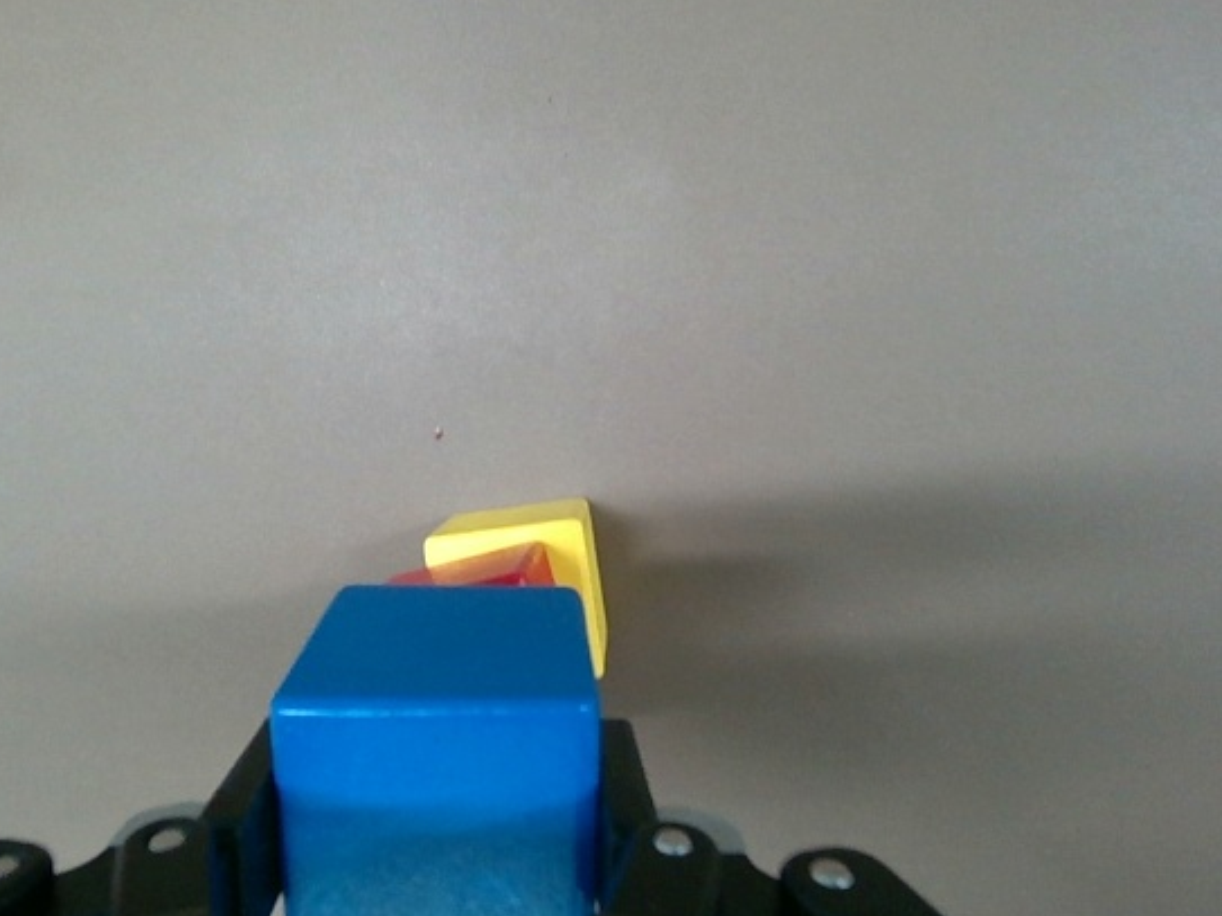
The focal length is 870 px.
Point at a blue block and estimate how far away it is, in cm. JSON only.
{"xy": [437, 707], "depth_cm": 12.9}
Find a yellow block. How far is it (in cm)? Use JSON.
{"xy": [561, 525], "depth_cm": 26.3}
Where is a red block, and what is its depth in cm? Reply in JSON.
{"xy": [520, 566], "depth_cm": 23.7}
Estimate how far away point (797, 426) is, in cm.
29.6
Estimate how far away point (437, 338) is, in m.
0.31
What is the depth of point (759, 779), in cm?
30.8
